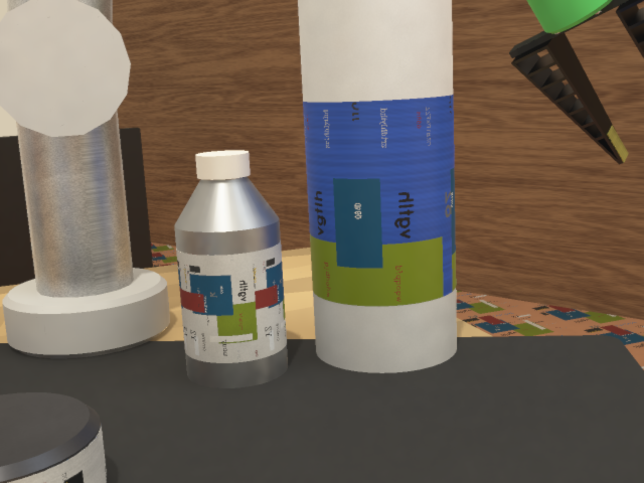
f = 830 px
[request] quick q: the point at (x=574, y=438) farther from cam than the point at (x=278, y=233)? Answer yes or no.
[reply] No.
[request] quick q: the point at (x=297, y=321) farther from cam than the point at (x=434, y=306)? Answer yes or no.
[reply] Yes.
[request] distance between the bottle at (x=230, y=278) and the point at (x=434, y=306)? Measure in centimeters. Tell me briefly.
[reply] Close to 11.9 cm.
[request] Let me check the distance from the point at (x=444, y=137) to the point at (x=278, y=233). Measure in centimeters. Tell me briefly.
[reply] About 10.8 cm apart.
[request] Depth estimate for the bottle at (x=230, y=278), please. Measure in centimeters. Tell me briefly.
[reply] 45.2 cm or so.
